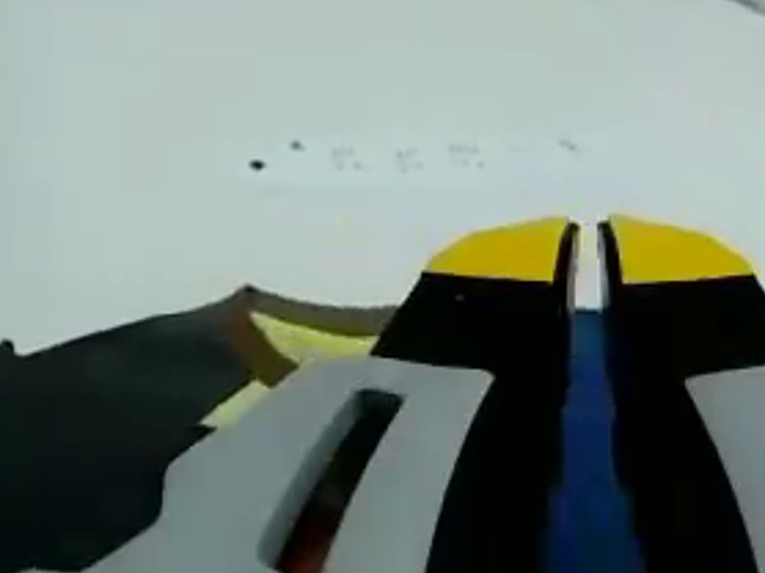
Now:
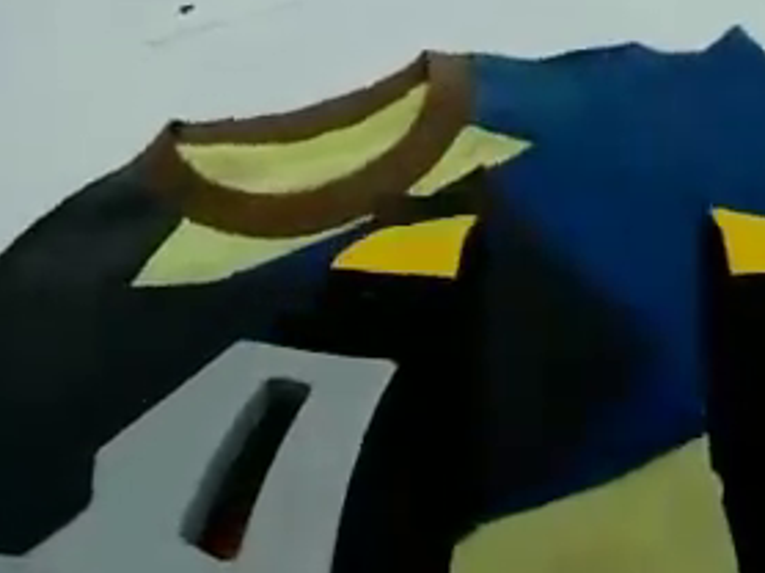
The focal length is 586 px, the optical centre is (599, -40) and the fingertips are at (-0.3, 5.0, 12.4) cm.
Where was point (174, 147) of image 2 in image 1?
[248, 312]
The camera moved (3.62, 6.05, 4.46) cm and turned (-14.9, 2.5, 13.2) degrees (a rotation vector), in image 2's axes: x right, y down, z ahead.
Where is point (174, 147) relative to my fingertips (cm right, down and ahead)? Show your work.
Match in image 1: (248, 312)
Lens distortion: too large to triangulate
Depth by eye ≈ 17.6 cm
Right of the camera ≈ -16.6 cm
Down from the camera ≈ 7.3 cm
Offset = (right, down, depth) − fingertips = (-16.6, 7.3, 17.6) − (-0.3, 5.0, 12.4) = (-16.3, 2.3, 5.2) cm
Between the fingers? no
